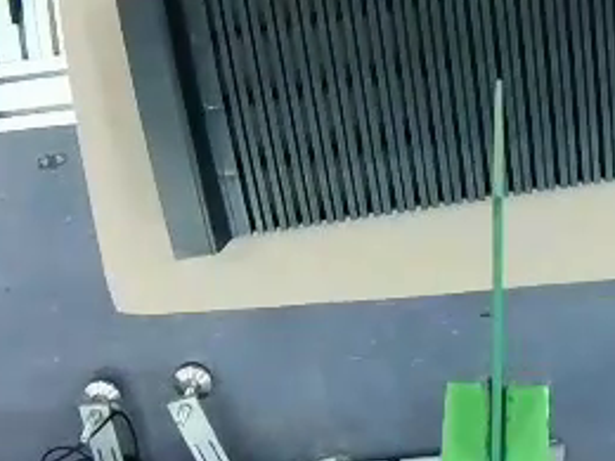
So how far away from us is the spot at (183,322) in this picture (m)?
1.63 m
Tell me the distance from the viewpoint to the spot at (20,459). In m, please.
1.79 m
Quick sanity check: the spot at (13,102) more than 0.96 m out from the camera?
no
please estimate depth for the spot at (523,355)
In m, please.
1.64 m
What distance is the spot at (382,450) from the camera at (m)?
1.73 m
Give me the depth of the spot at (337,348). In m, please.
1.64 m
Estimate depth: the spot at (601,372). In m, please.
1.65 m
